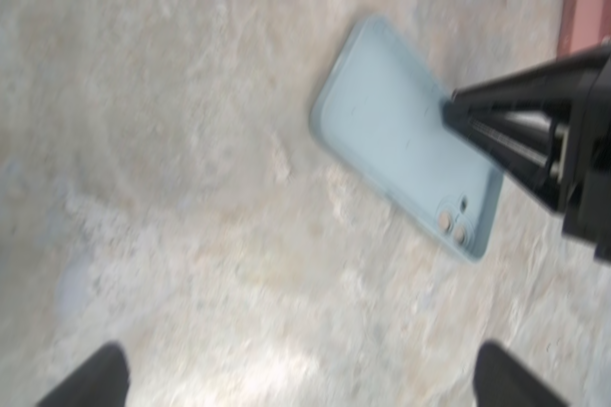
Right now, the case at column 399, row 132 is 14.5 centimeters from the gripper tips.
